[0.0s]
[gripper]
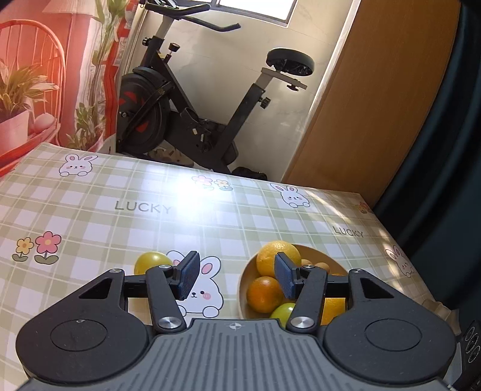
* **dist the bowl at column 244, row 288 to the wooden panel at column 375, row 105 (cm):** 58.1
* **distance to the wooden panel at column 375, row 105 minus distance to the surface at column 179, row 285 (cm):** 39.6
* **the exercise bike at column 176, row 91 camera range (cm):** 96.4
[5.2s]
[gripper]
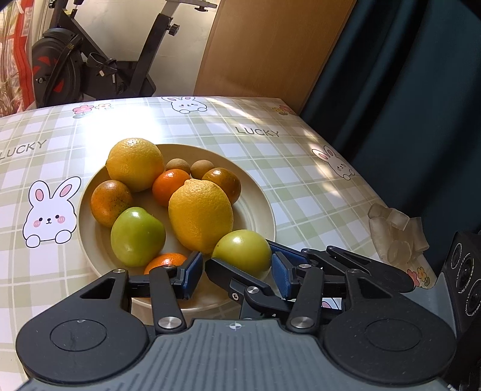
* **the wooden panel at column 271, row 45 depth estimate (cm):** 46.9
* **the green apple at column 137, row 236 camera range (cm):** 15.6
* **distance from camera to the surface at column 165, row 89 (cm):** 117.3
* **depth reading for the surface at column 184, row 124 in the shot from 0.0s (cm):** 105.9
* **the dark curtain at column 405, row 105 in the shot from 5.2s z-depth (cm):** 32.6
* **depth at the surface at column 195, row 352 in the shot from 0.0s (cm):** 4.8
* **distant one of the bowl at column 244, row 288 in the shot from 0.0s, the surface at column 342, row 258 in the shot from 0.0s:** surface at column 342, row 258 in the shot from 0.0s
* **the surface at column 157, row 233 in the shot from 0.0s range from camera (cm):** 30.2
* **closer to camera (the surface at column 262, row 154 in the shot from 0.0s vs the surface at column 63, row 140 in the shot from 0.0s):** surface at column 63, row 140 in the shot from 0.0s
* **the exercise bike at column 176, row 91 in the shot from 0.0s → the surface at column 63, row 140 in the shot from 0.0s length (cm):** 59.1
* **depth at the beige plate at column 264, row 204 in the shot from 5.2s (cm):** 24.5
